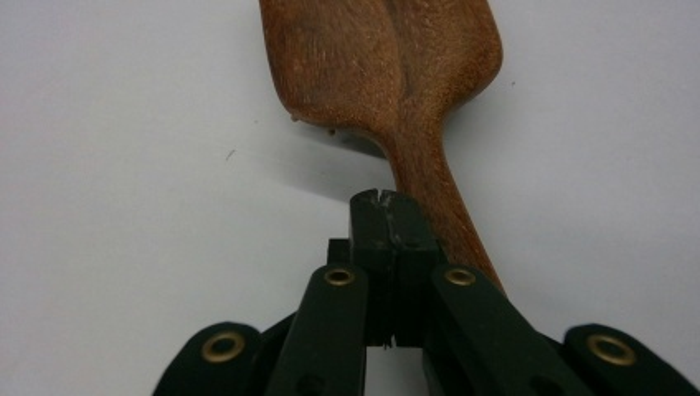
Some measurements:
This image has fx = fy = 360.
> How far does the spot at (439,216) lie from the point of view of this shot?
From the lens, the spot at (439,216) is about 87 mm away.
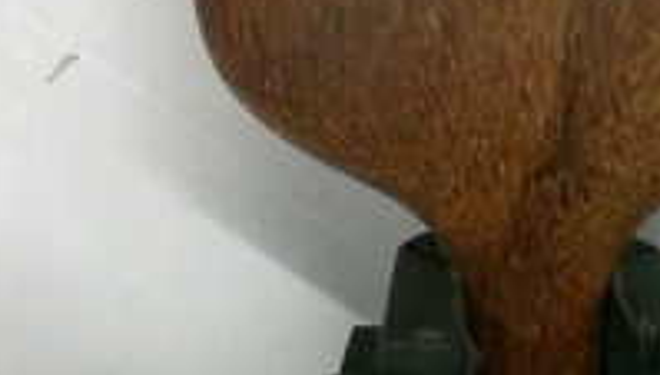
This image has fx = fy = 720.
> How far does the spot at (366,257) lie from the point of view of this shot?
From the lens, the spot at (366,257) is about 113 mm away.
